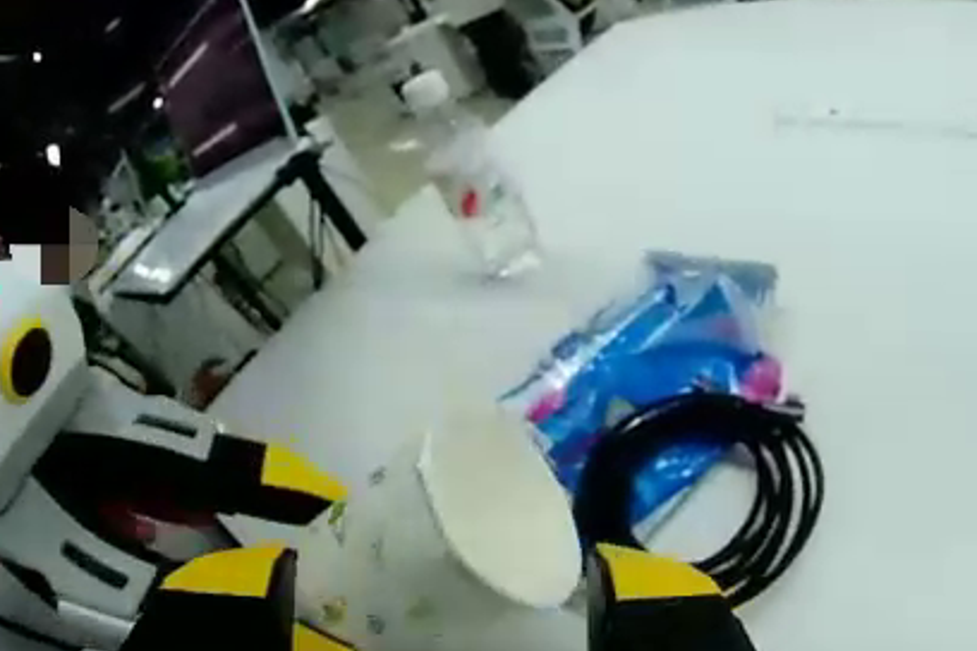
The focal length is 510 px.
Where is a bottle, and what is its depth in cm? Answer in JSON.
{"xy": [482, 195], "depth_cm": 38.0}
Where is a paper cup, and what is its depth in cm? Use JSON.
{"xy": [456, 539], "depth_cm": 10.9}
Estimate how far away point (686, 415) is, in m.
0.21
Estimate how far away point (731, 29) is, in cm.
65.6
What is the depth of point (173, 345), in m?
1.67
